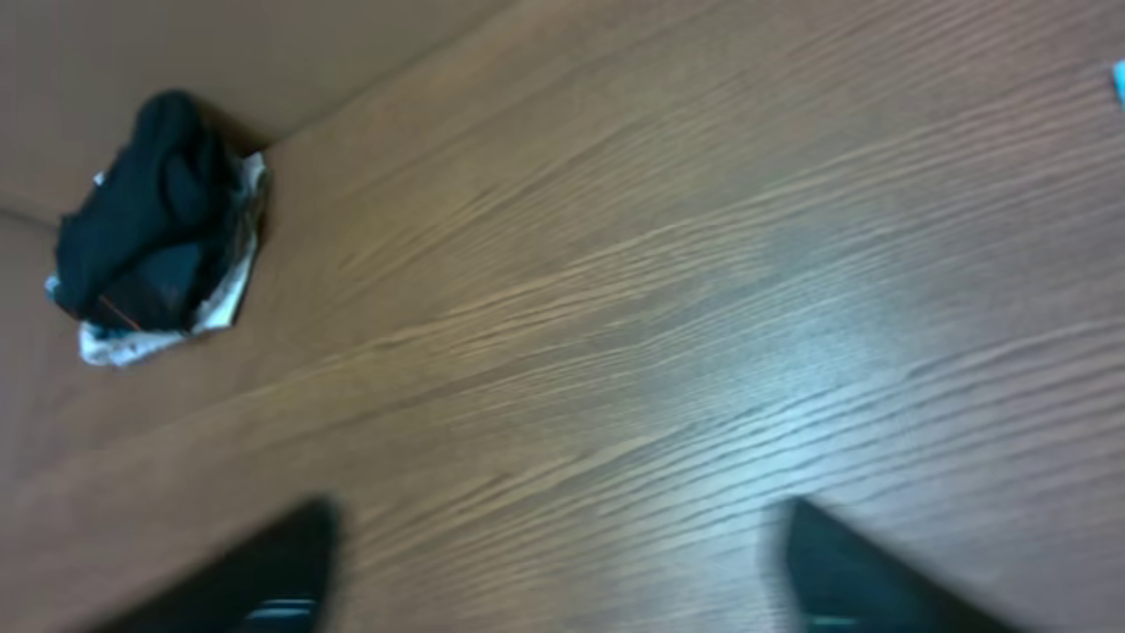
As far as I can tell, the black fabric located at (143, 252) is 0.645 m from the camera.
Side to side, the width of the black fabric located at (143, 252) is about 0.169 m.
Judging from the image, the black fabric located at (143, 252) is about 0.275 m long.
